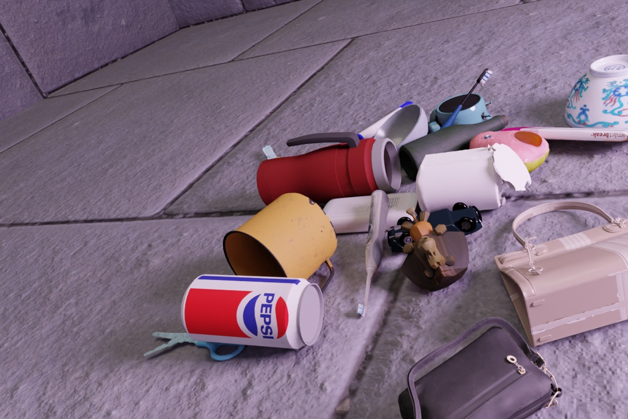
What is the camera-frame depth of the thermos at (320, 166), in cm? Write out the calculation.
Edges: (257, 185), (399, 162)
True size across the line of sight ≈ 20.8 cm
Apparent size = √((399 - 257)² + (185 - 162)²) = 144 px
Focal length ≈ 530 px
Depth = focal length · true size / apparent size = 530 · 20.8 / 144 = 76.6 cm
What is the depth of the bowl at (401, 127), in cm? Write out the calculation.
Edges: (375, 138), (424, 110)
True size across the line of sight ≈ 9.0 cm
Apparent size = √((424 - 375)² + (138 - 110)²) = 56 px
Depth = focal length · true size / apparent size = 530 · 9.0 / 56 = 85.2 cm
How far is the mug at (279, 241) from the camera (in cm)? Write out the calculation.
Edges: (222, 241), (337, 241)
True size across the line of sight ≈ 13.4 cm
Apparent size = 337 - 222 = 115 px
Depth = focal length · true size / apparent size = 530 · 13.4 / 115 = 61.8 cm
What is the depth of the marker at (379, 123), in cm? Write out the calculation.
Edges: (359, 138), (413, 102)
True size across the line of sight ≈ 11.9 cm
Apparent size = √((413 - 359)² + (138 - 102)²) = 65 px
Depth = focal length · true size / apparent size = 530 · 11.9 / 65 = 97.0 cm
